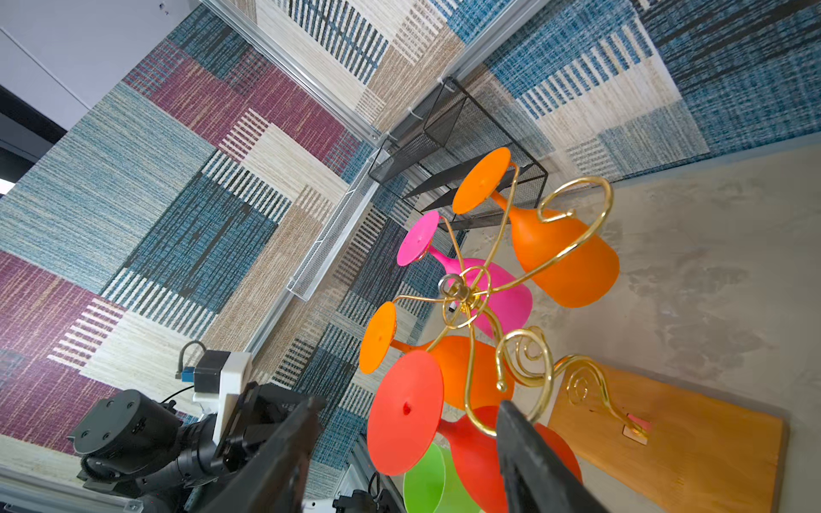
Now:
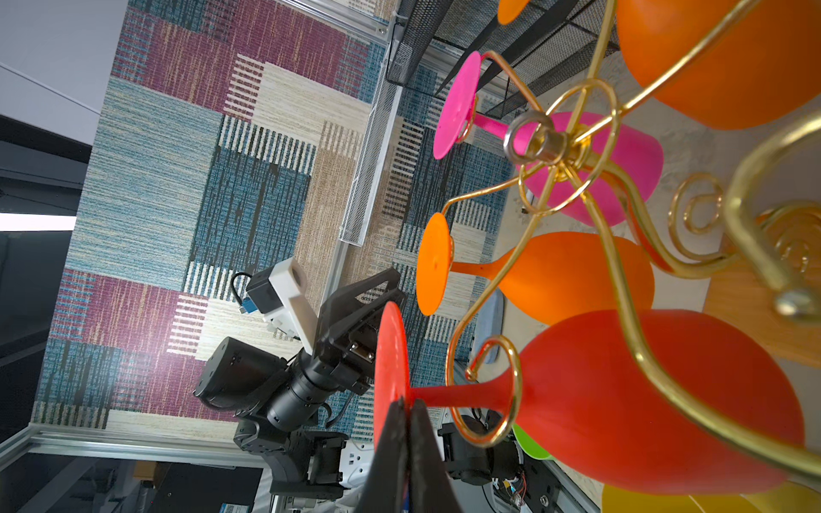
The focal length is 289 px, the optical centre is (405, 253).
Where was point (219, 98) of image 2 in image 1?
[218, 135]
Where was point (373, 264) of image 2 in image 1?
[311, 320]
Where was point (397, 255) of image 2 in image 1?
[335, 317]
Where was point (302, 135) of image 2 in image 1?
[282, 189]
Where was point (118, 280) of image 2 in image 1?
[27, 263]
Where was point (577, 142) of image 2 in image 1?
[473, 295]
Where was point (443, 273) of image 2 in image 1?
[385, 346]
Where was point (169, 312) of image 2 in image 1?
[73, 314]
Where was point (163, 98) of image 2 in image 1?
[164, 116]
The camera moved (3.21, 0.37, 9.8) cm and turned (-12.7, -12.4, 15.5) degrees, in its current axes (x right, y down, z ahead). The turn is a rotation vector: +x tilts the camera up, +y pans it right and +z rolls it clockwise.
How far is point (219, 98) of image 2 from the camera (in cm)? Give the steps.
Same point in image 1: (218, 135)
Lens distortion: small, but non-square pixels can throw off triangulation
Estimated depth ≈ 66.0 cm
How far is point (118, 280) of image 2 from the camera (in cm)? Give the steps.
Same point in image 1: (27, 263)
Lens distortion: small
With the camera's turn undone = (27, 263) rotated by (12.7, 12.4, -15.5) degrees = (169, 276)
Parallax in x = 169 - 118 = 51 px
Pixels from centre = 169 - 405 = -236 px
Depth = (focal length · move right - pixels from centre · move ahead) / parallax = (289 · 3.21 - (-236) · 9.8) / 51 = (927.69 - (-2312.8)) / 51 = 3240.49 / 51 = 63.5 cm
